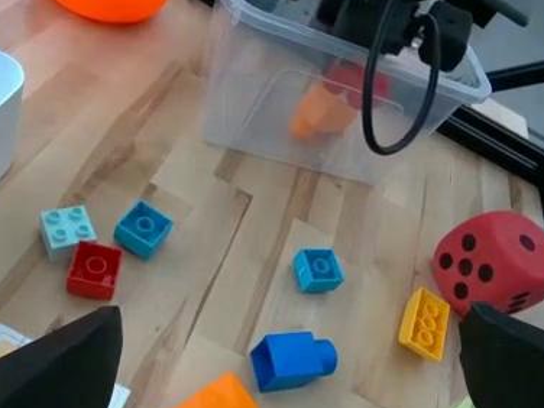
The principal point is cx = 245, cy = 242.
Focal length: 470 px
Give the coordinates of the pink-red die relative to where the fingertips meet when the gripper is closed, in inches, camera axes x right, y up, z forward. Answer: 8.3, 0.0, 11.8
